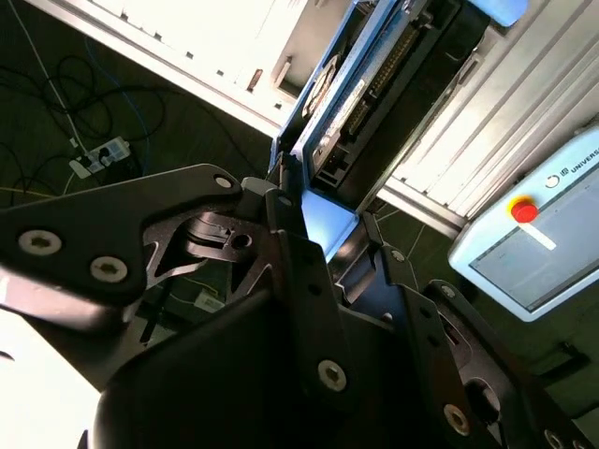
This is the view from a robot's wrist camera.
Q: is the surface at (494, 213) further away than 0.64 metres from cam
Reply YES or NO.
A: NO
